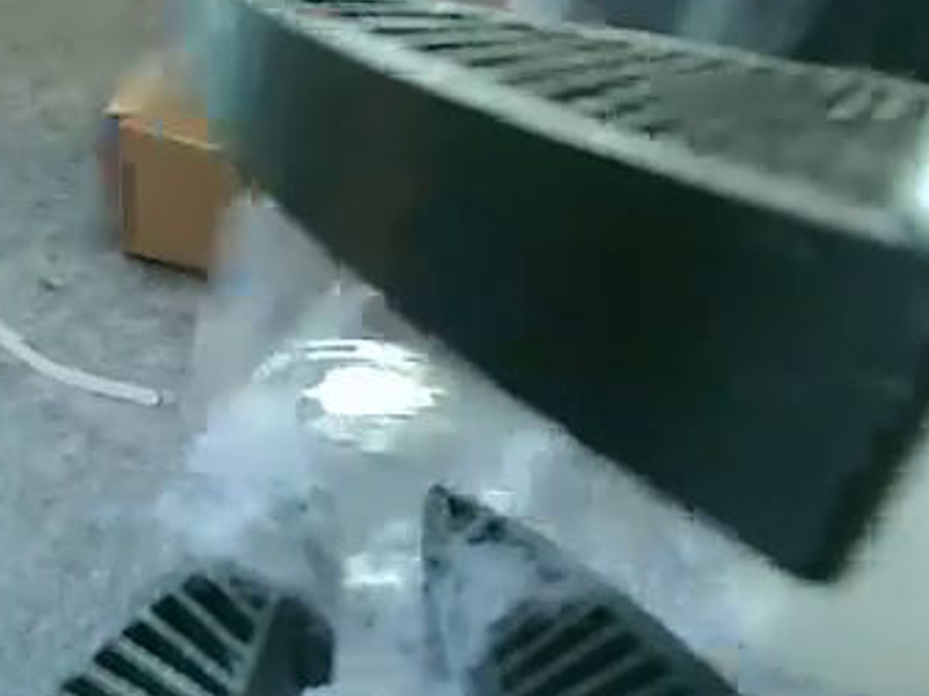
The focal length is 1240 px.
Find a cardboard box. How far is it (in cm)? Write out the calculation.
Pixel: (167, 172)
Edge pixels: (135, 67), (196, 271)
Size in pixels = √((196 − 135)² + (271 − 67)²) = 213 px
Real size ≈ 5.2 cm
Depth = focal length × real size ÷ size in pixels = 1240 × 5.2 ÷ 213 = 30.3 cm
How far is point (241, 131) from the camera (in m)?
0.089
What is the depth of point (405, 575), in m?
0.119
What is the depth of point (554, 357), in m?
0.073
